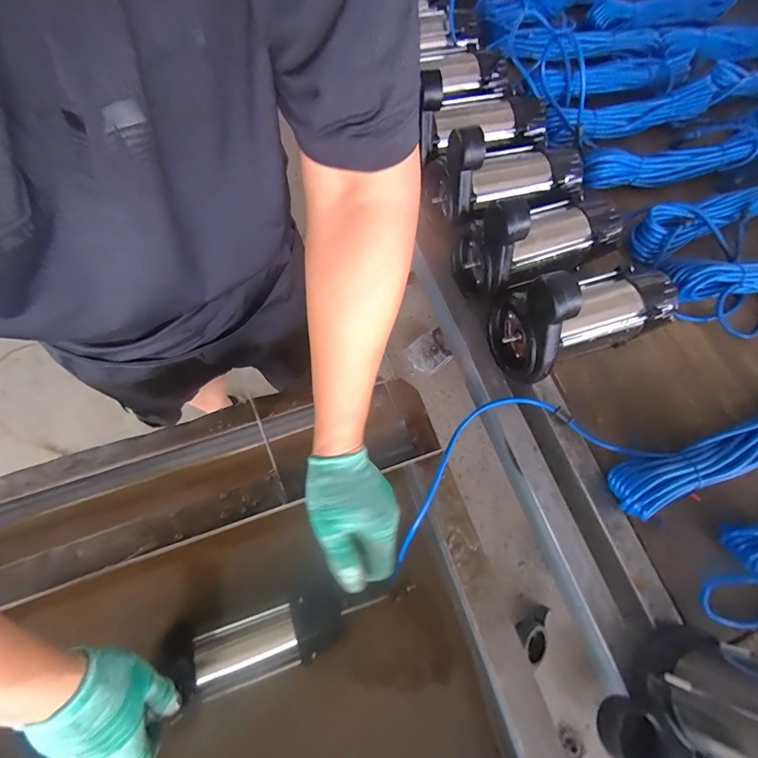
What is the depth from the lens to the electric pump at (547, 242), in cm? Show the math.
Opposite edges: (452, 270), (619, 214)
Real size across the line of sight ≈ 24.7 cm
Size in pixels = √((619 − 452)² + (270 − 214)²) = 176 px
Focal length ≈ 380 px
Distance = focal length × real size ÷ size in pixels = 380 × 24.7 ÷ 176 = 53.3 cm
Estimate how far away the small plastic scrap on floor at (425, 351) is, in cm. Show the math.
Opposite edges: (411, 365), (445, 342)
Real size across the line of sight ≈ 15.8 cm
Size in pixels = √((445 − 411)² + (365 − 342)²) = 41 px
Distance = focal length × real size ÷ size in pixels = 380 × 15.8 ÷ 41 = 146.4 cm
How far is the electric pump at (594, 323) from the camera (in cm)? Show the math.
Opposite edges: (491, 352), (665, 274)
Real size across the line of sight ≈ 24.8 cm
Size in pixels = √((665 − 491)² + (352 − 274)²) = 191 px
Distance = focal length × real size ÷ size in pixels = 380 × 24.8 ÷ 191 = 49.3 cm
